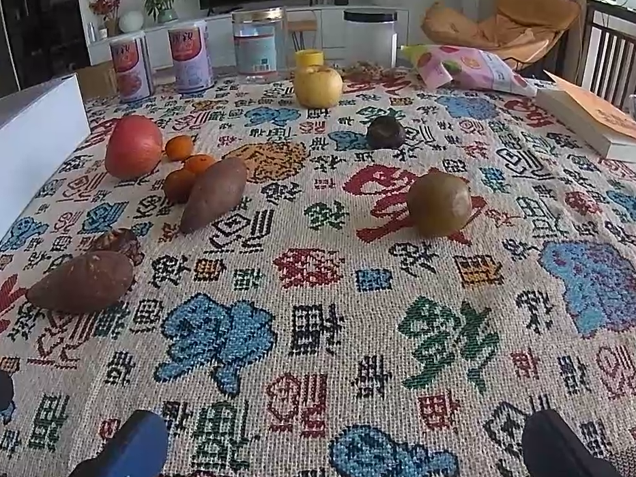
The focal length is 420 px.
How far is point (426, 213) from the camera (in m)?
0.288
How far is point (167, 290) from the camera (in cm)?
26.8
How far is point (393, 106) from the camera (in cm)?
51.2
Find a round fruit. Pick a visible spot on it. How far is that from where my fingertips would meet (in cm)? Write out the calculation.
Where the fingertips would meet: pixel (345, 407), depth: about 12.9 cm
Round fruit: pixel (440, 203), depth: about 28.1 cm
Ahead = object depth - fingertip depth = 28.1 - 12.9 = 15.2 cm
Right of the fingertips: about 6.7 cm
Down from the fingertips: about -9.8 cm
Total distance = sqrt(ahead^2 + right^2 + down^2) = sqrt(15.2^2 + 6.7^2 + (-9.8)^2) = 19.3 cm
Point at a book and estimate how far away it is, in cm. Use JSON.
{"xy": [609, 126], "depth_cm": 41.9}
